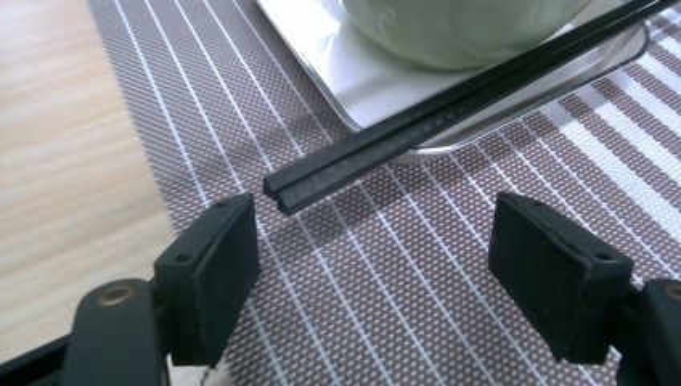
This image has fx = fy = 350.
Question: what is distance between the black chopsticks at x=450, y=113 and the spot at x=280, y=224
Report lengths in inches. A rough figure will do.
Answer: 3 in

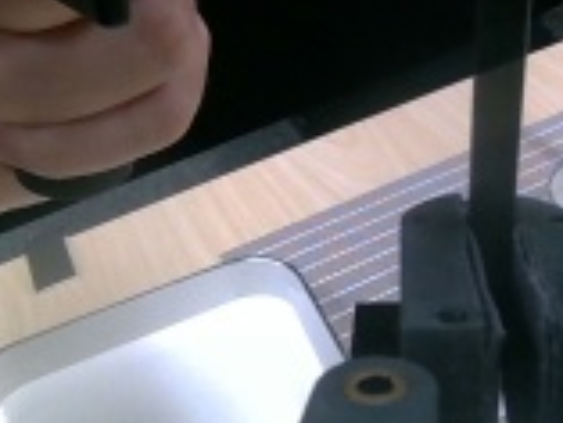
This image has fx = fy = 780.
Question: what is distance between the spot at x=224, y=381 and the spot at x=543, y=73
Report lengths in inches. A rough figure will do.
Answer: 11 in

